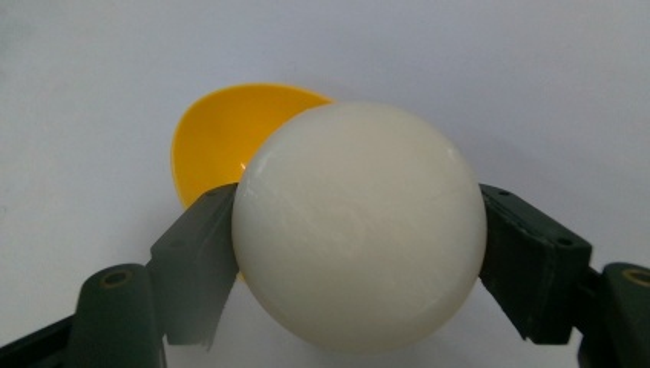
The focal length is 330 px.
quick q: the spot at (400, 331) under 5 centimeters from the cam? Return a boolean. False
Does the gap between the lens and the white ball located at (361, 226) exceed 3 centimeters? Return a boolean. True
Given the spot at (215, 266) and the bowl, return the one closer to the camera. Use a full sentence. In the depth comparison of the spot at (215, 266) and the bowl, the closer one is the spot at (215, 266).
